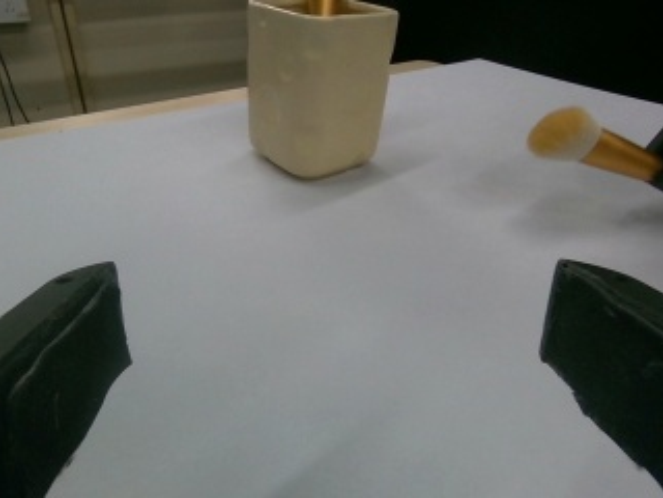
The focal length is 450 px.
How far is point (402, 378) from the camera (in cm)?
18.5
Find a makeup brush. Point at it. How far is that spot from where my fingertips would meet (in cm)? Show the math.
Where the fingertips would meet: pixel (329, 275), depth ≈ 11.2 cm
Makeup brush: pixel (566, 137), depth ≈ 26.7 cm
Forward = object depth - fingertip depth = 26.7 - 11.2 = 15.5 cm
Right of the fingertips ≈ 15.7 cm
Down from the fingertips ≈ -7.3 cm
Straight-line distance = √(forward² + right² + down²) = √(15.5² + 15.7² + (-7.3)²) = 23.2 cm
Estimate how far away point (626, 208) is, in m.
0.315
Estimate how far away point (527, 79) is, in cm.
59.5
